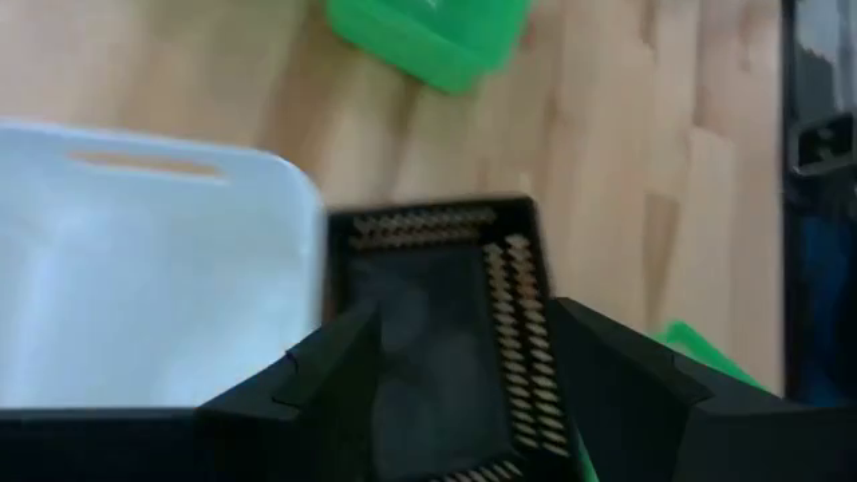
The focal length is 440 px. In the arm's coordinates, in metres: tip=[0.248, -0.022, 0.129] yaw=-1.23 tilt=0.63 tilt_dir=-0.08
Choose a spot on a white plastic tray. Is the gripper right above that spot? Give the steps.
White plastic tray: at (149, 269)
Going straight down, the gripper lands at: (375, 331)
Offset right in the image ~ -0.121 m
Offset up in the image ~ 0.031 m
Image right, in the arm's axes = (cos(yaw), sin(yaw)) = (cos(-1.23), sin(-1.23)) = (0.334, -0.942)
Image up, in the arm's axes = (-sin(yaw), cos(yaw)) = (0.942, 0.334)
Move = offset right * image right + offset up * image up = -0.121 * (0.334, -0.942) + 0.031 * (0.942, 0.334) = (-0.011, 0.124) m
Target = tip + move = (0.248, -0.022) + (-0.011, 0.124) = (0.237, 0.102) m
Distance to move = sqrt((-0.011)**2 + 0.124**2) = 0.124 m
Lined up (within 0.02 m)? 0.124 >= 0.02, so no
